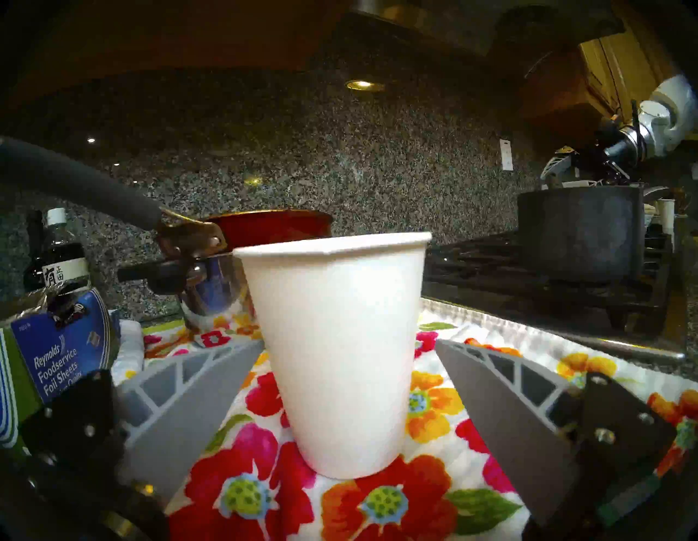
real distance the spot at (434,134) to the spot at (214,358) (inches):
32
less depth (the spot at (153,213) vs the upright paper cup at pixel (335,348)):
upright paper cup at pixel (335,348)
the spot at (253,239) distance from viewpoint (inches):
9
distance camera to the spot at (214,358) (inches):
3
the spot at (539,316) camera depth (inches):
9
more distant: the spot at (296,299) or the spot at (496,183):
spot at (496,183)
